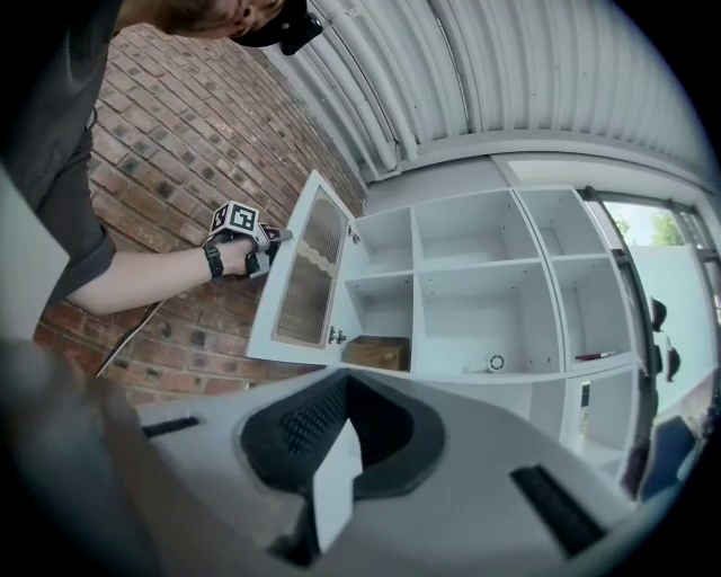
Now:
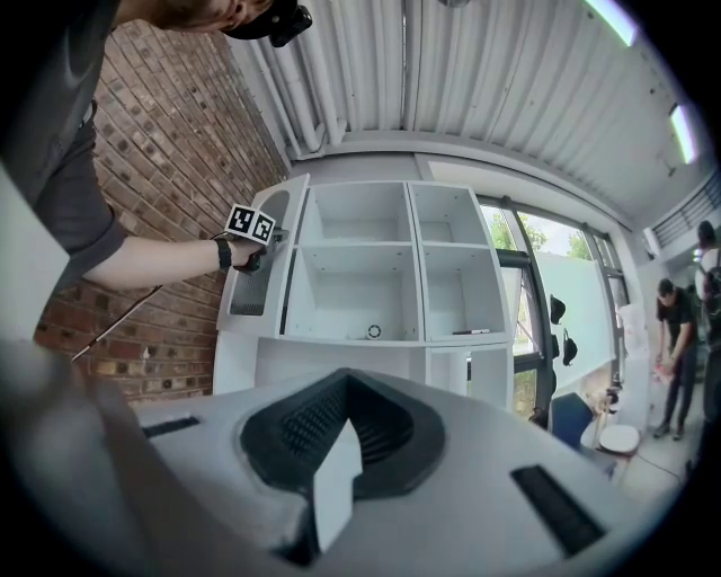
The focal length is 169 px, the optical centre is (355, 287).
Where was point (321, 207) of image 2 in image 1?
[421, 226]
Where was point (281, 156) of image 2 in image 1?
[357, 179]
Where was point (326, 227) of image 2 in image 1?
[425, 246]
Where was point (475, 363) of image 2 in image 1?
[595, 389]
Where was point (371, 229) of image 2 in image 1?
[474, 244]
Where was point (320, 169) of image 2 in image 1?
[400, 187]
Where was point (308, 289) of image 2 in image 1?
[422, 317]
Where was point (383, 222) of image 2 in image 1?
[488, 236]
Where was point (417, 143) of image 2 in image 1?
[490, 145]
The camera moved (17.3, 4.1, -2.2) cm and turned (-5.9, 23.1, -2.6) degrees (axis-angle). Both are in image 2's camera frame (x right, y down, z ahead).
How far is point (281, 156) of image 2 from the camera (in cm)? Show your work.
In image 1: (357, 179)
Lens distortion: too large to triangulate
Estimated depth ≈ 104.8 cm
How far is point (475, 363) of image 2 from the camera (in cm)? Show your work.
In image 1: (595, 389)
Lens distortion: too large to triangulate
Estimated depth ≈ 55.7 cm
